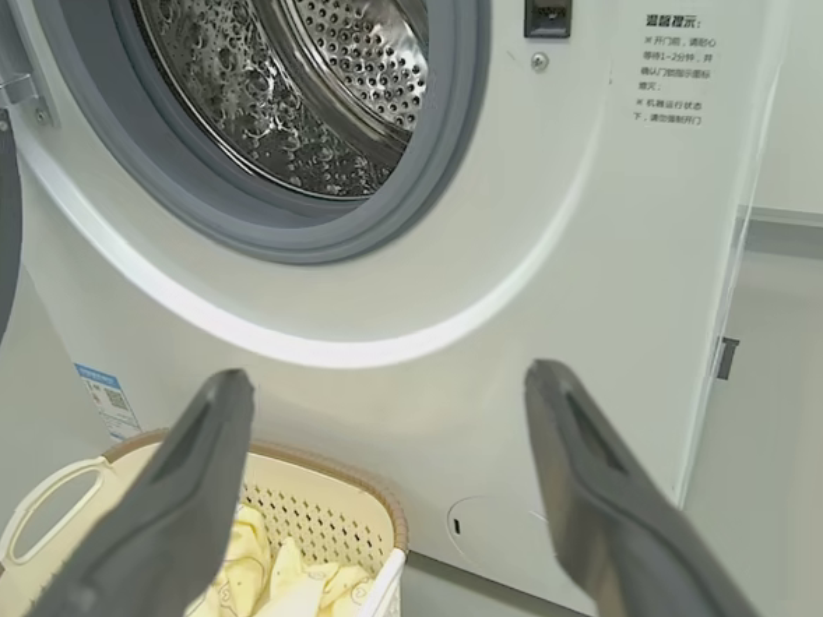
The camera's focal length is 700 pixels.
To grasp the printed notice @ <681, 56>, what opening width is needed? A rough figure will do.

3 centimeters.

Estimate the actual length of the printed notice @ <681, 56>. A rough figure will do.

5 centimeters.

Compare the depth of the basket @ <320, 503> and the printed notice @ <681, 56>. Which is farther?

The basket.

